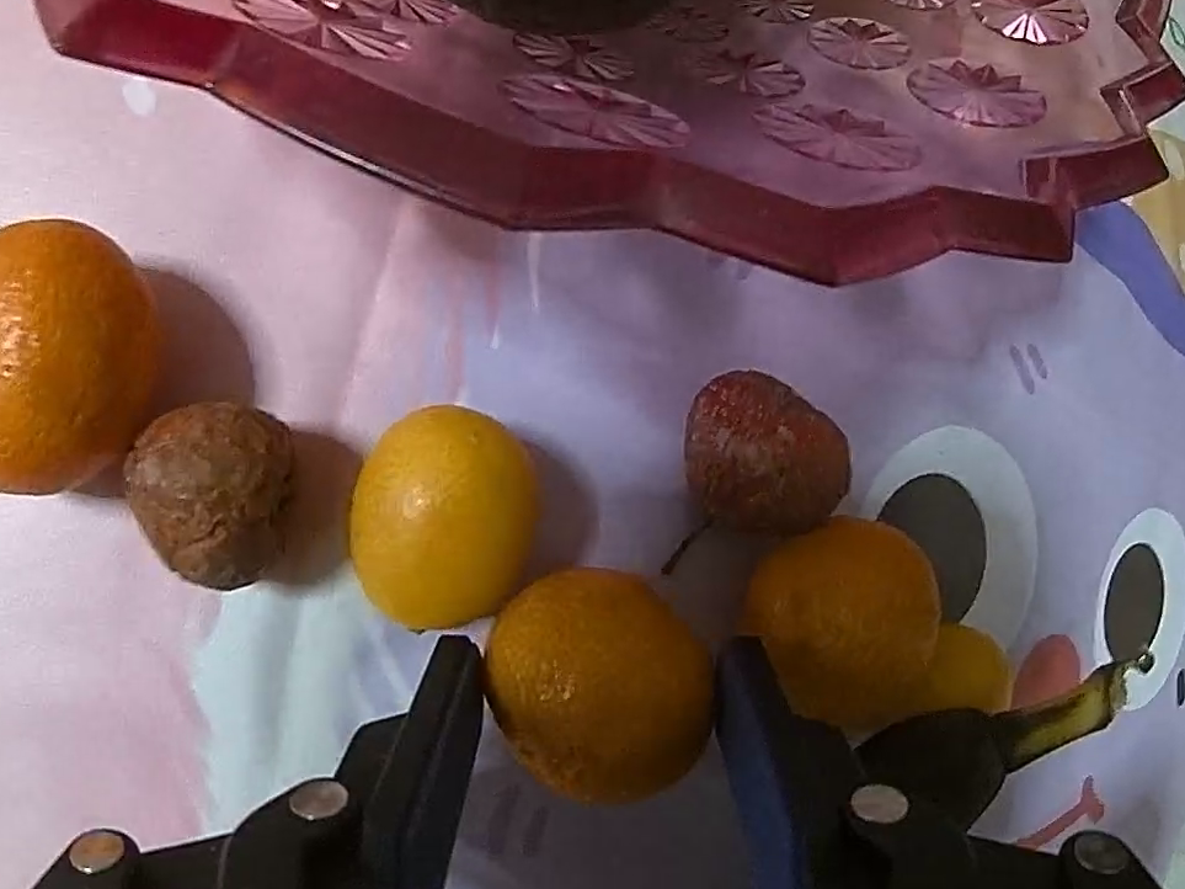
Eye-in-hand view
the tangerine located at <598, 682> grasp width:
35 millimetres
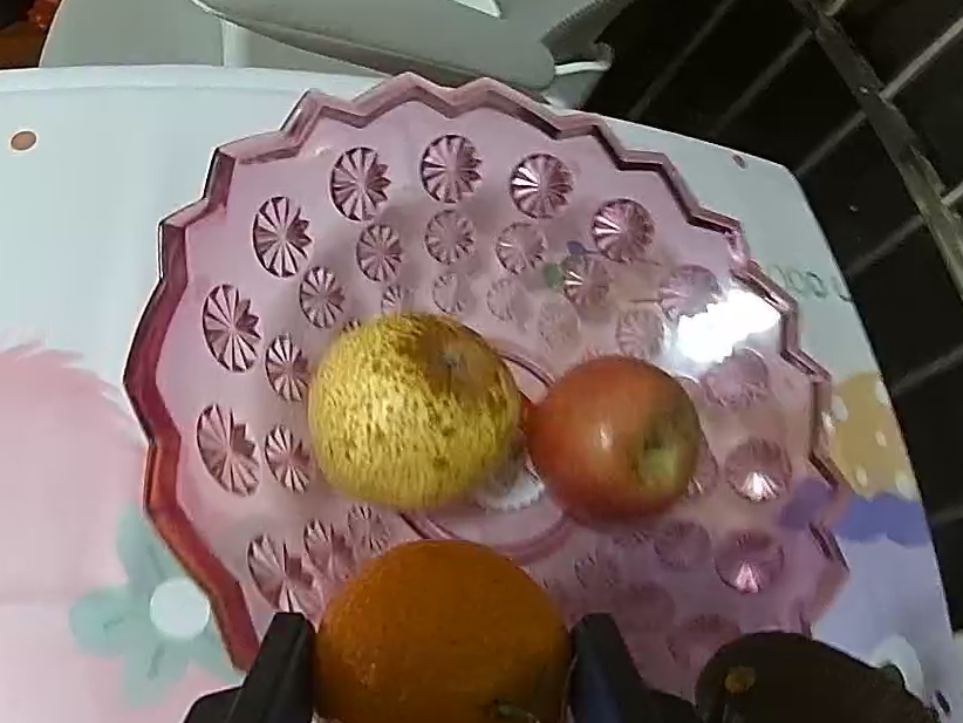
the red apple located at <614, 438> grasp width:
65 millimetres
